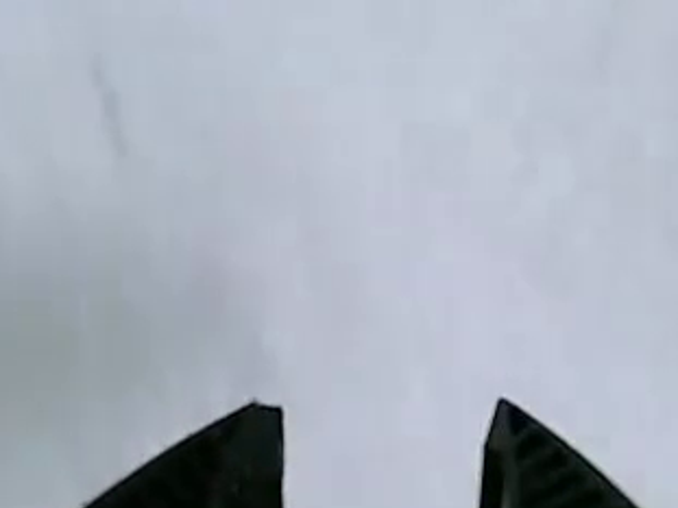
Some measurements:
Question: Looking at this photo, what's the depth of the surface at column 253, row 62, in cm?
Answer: Approximately 21.1 centimeters.

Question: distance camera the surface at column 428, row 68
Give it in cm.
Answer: About 20.4 centimeters from the camera.

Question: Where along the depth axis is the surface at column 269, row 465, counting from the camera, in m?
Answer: Looks like 0.124 meters.

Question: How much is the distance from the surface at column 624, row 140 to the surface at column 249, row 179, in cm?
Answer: Roughly 7.7 centimeters.

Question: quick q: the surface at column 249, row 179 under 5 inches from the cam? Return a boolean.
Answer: False

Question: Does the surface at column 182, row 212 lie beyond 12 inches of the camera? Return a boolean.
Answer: False

